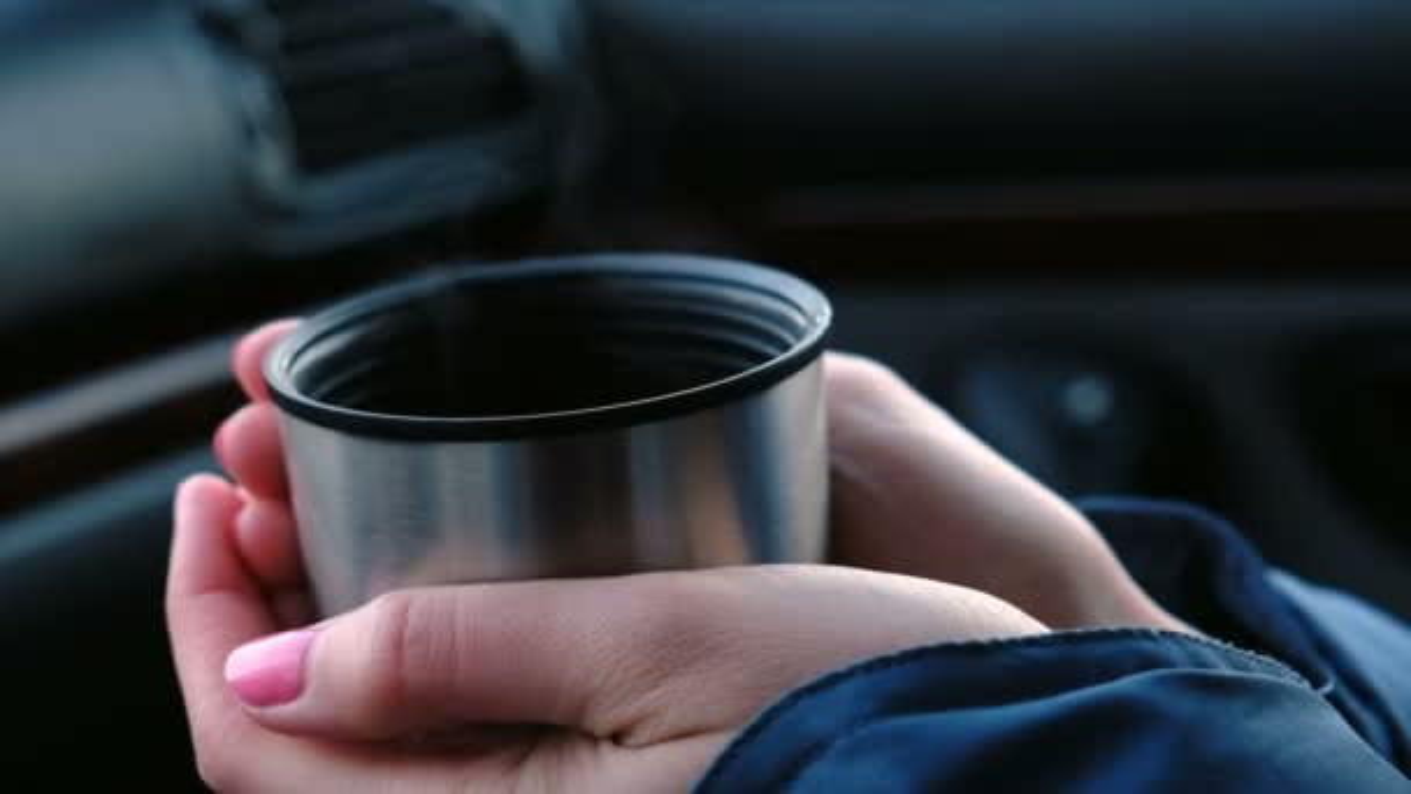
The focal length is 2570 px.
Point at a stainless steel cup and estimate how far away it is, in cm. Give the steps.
Pixel: (558, 423)
Opposite edges: (288, 451), (822, 395)
Span in the image = sqrt((822 - 288)^2 + (451 - 395)^2) = 537 px
Actual span: about 7.4 cm
Distance = focal length * actual span / span in the image = 2570 * 7.4 / 537 = 35.4 cm
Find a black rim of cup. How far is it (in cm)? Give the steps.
Pixel: (548, 347)
Opposite edges: (265, 374), (827, 319)
Span in the image = sqrt((827 - 265)^2 + (374 - 319)^2) = 565 px
Actual span: about 8.7 cm
Distance = focal length * actual span / span in the image = 2570 * 8.7 / 565 = 39.6 cm
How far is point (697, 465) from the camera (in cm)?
34.5
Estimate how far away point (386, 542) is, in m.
0.350
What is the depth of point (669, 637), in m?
0.342
